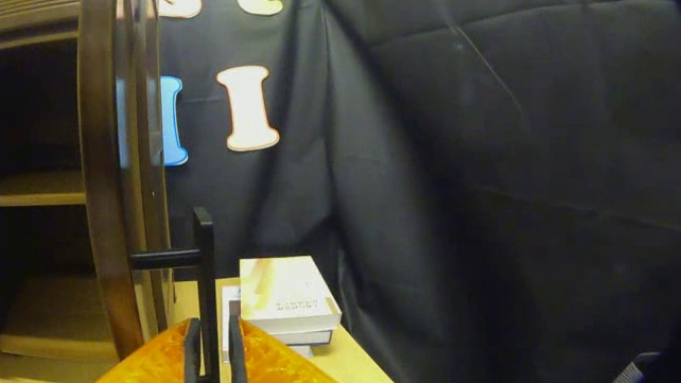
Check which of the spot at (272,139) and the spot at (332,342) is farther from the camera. The spot at (272,139)
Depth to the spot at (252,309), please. 538 mm
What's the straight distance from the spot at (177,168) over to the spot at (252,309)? 638 mm
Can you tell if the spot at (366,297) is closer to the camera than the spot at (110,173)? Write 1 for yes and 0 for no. 0
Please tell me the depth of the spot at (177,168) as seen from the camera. 961 mm
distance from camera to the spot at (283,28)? 1084 mm
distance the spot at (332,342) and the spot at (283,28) 1106 mm
